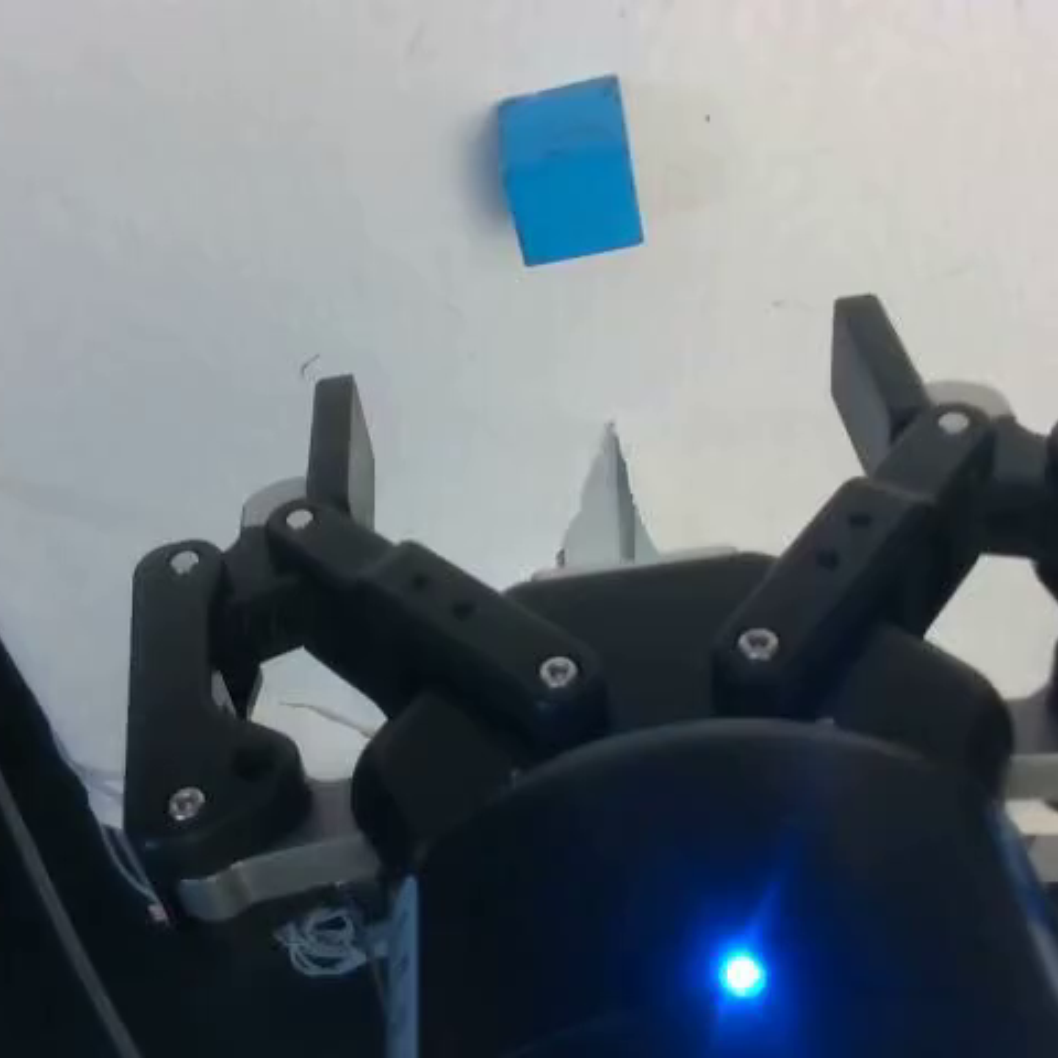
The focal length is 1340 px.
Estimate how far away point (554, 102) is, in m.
0.54
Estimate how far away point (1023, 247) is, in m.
0.60
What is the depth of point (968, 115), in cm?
55.6
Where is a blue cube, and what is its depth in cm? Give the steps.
Location: (567, 166)
Edge pixels: (552, 89), (585, 253)
Size in pixels = sqrt((585 - 552)^2 + (253 - 89)^2) = 167 px
True size ≈ 6.6 cm
Depth = focal length * true size / size in pixels = 1340 * 6.6 / 167 = 53.0 cm
